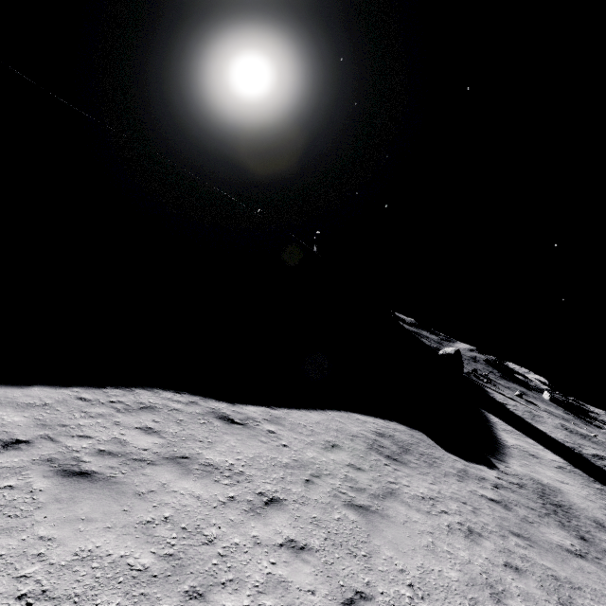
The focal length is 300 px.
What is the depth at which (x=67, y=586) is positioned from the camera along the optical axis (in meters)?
3.61

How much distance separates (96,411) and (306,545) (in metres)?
5.53

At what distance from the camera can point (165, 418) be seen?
7.87m

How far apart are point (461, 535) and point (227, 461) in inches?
244

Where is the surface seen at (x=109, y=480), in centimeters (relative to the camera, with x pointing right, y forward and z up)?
(-340, 532, -312)

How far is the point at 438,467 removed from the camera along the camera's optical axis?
11898 millimetres

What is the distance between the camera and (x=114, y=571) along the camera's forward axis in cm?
394

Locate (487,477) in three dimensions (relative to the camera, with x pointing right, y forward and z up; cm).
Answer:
(808, 1330, -767)

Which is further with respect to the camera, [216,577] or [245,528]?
[245,528]

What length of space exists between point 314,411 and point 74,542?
9170 mm

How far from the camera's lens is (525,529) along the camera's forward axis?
31.7ft

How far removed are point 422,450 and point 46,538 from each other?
12981 mm

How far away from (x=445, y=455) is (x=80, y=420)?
1413 centimetres

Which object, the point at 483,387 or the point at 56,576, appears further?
the point at 483,387

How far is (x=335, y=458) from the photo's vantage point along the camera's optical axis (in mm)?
9055

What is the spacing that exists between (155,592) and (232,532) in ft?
4.83

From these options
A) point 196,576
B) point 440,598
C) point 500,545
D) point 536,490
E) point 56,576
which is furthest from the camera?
point 536,490

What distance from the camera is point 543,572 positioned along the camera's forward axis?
761 cm

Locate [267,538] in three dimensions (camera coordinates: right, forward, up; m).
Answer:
(-0.62, 5.29, -4.11)

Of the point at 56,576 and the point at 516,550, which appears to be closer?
the point at 56,576

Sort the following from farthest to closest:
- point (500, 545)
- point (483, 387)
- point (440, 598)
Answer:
point (483, 387)
point (500, 545)
point (440, 598)

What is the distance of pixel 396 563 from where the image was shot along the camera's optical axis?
575 centimetres

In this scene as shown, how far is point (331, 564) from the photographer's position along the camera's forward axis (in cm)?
525
